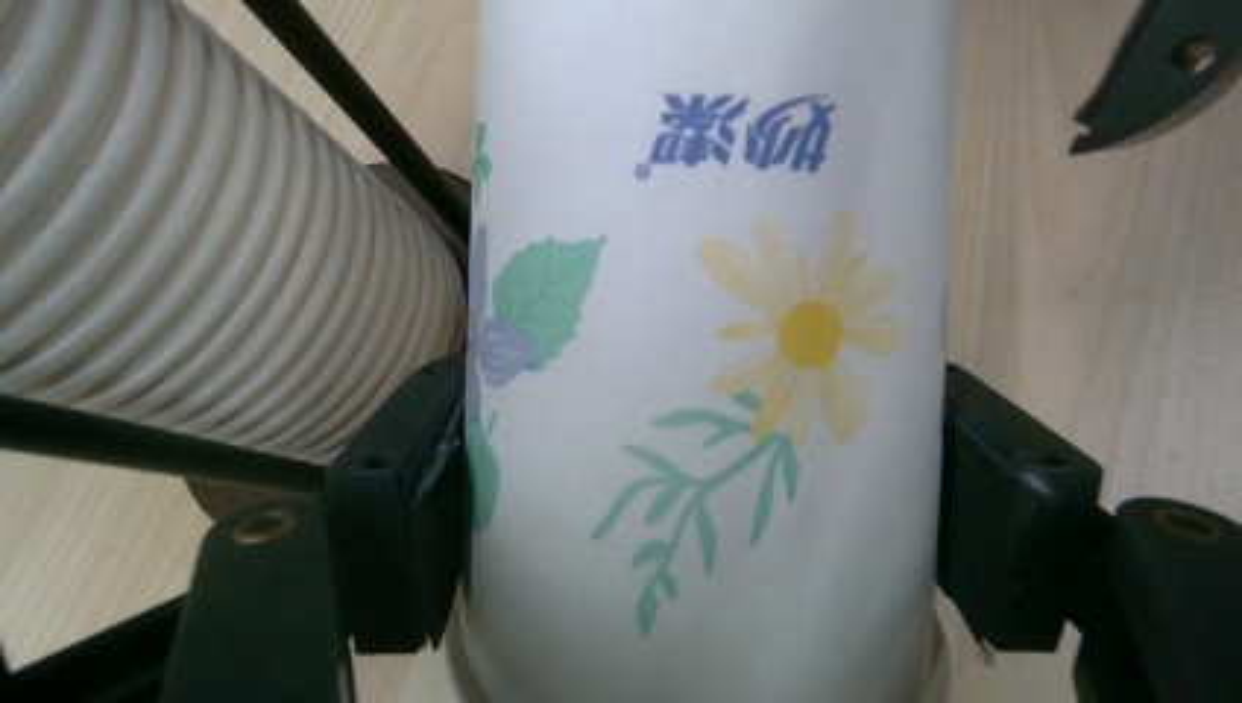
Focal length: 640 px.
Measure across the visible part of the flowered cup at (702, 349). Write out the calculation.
Actual span ≈ 4.4 cm
Opposite edges: (472, 343), (940, 356)
Apparent span = √((940 − 472)² + (356 − 343)²) = 468 px
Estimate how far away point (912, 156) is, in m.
0.053
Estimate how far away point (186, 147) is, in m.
0.086
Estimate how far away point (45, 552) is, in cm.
17.8
